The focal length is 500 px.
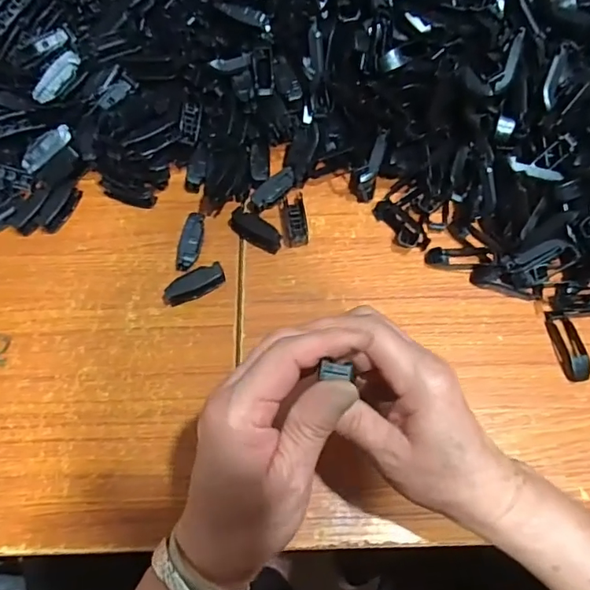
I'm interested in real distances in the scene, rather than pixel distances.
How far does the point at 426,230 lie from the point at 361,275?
0.07 meters

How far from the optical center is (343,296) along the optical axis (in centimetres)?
40.6

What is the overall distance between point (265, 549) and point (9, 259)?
331 mm

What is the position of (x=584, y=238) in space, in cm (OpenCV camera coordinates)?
(22.9, -4.4, 39.1)

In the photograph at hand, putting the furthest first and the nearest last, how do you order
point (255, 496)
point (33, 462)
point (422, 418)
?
point (33, 462), point (422, 418), point (255, 496)

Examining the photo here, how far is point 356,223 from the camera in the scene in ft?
1.43

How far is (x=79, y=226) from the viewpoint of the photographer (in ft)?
1.43

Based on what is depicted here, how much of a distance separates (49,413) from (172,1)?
14.13 inches

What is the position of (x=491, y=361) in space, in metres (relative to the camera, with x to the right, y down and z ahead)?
(0.153, 0.052, 0.386)

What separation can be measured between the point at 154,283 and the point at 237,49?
21.4cm

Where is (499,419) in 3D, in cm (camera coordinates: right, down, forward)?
(15.1, 9.2, 36.6)

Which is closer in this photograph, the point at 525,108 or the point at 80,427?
the point at 80,427

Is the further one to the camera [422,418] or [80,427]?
[80,427]

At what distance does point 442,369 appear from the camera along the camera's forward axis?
26.0 cm

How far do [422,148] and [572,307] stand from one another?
179 mm

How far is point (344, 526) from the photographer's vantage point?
0.34 m

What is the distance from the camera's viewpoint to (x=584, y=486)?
13.60 inches

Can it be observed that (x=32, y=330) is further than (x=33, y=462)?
Yes

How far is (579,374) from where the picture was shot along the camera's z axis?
37.1cm

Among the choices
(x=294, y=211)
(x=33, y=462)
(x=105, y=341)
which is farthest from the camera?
(x=294, y=211)

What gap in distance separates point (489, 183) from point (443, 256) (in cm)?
7.2

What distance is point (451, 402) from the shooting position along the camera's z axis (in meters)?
0.26

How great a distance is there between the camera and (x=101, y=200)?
1.462ft
